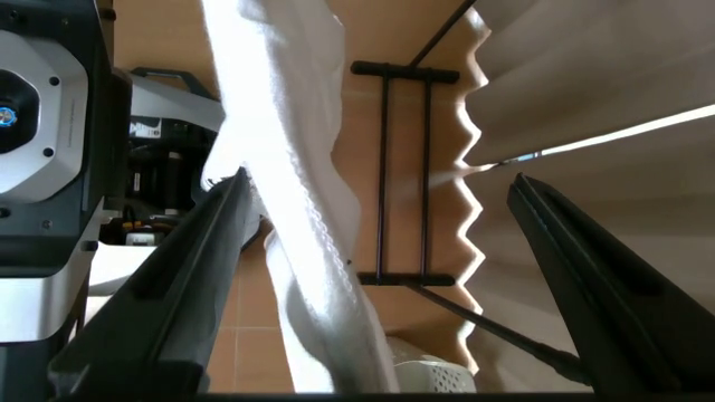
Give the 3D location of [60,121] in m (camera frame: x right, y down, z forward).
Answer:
(-0.261, -0.069, 0.316)

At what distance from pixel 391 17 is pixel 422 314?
1.13 metres

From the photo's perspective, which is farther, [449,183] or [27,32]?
[449,183]

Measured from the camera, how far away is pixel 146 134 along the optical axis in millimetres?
975

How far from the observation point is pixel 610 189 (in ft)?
2.60

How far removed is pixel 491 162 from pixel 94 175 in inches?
44.12

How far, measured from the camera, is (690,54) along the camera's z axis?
629 mm

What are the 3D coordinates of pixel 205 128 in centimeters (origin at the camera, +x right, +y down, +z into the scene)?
(-40.8, -19.1, 97.5)

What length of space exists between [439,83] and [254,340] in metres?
1.16

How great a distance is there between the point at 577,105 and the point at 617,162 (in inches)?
8.24

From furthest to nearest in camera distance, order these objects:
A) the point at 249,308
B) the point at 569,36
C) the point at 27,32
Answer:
1. the point at 249,308
2. the point at 569,36
3. the point at 27,32

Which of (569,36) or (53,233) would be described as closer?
(53,233)

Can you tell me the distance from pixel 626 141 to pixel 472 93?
70.7 centimetres

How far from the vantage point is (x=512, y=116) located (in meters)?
1.15

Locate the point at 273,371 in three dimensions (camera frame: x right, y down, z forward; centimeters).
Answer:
(-28.4, 59.1, 123.3)

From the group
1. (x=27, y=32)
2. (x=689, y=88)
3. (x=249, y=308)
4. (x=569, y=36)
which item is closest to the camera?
(x=27, y=32)

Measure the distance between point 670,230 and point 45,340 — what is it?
0.87m

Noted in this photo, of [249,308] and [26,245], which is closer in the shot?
[26,245]

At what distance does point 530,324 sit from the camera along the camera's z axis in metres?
1.01

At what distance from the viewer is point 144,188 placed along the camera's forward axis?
0.94 m

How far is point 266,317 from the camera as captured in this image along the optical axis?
4.063 feet

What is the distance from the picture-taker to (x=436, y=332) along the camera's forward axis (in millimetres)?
1349

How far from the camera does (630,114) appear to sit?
720mm
